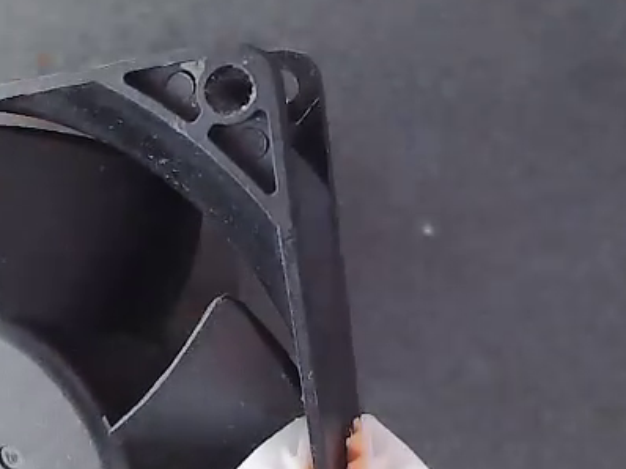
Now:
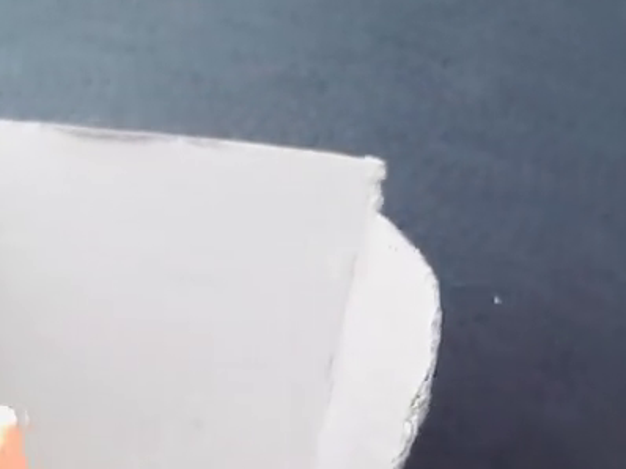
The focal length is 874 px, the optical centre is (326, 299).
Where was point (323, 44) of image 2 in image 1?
out of view
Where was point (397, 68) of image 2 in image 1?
out of view
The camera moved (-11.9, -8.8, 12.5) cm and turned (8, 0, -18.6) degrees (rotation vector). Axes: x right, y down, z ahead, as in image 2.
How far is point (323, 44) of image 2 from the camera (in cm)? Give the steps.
In image 1: out of view, so can't triangulate
Depth by eye: about 36.4 cm
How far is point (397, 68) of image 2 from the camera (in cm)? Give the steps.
In image 1: out of view, so can't triangulate
Depth by eye: about 35.1 cm
